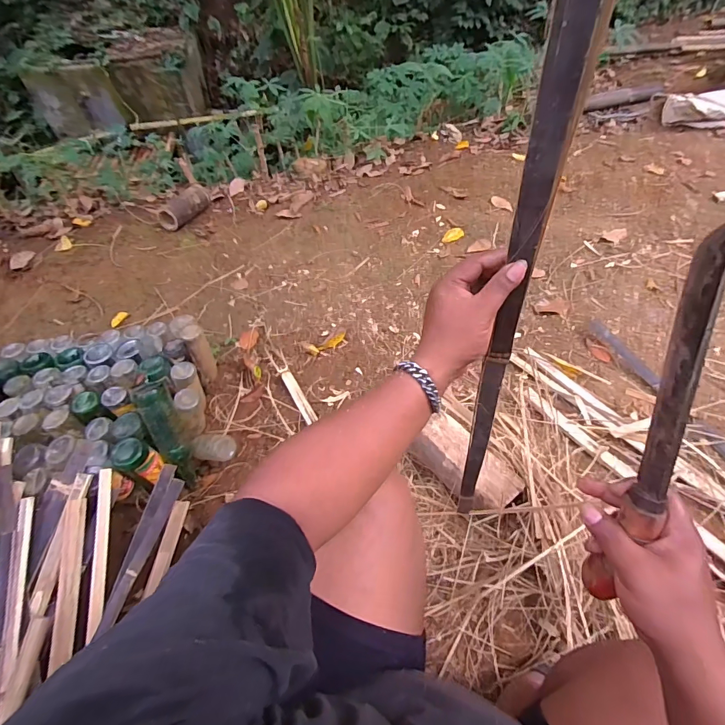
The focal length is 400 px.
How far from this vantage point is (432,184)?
1.92 meters

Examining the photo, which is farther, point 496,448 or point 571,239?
point 571,239

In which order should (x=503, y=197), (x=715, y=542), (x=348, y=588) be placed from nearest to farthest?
(x=348, y=588) → (x=715, y=542) → (x=503, y=197)

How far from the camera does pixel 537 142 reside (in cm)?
29.6

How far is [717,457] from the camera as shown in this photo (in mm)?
1019

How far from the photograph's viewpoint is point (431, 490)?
3.203ft

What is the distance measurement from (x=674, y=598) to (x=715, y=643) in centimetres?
4.2

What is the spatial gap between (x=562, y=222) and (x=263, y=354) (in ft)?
4.30

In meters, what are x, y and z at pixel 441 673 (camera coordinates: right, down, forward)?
(0.154, 0.605, 0.783)

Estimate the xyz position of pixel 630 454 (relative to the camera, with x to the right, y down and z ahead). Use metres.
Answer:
(0.684, 0.236, 1.028)

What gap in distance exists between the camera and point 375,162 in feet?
6.90

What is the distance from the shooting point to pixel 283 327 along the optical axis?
135.9 centimetres

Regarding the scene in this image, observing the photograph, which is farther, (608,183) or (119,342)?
(608,183)

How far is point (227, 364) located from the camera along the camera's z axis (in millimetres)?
1251

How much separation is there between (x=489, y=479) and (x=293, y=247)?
3.954ft

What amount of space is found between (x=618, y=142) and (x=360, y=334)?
180.7 centimetres

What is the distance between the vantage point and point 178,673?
7.52 inches

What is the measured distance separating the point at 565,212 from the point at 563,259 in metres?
0.33

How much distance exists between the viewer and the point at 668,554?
12.64 inches

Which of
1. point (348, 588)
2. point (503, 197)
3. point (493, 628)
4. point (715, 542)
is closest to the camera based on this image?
point (348, 588)

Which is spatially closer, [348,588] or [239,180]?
[348,588]

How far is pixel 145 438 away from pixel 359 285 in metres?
0.88

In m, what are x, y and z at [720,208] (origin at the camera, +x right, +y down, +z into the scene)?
(1.500, -0.645, 1.688)
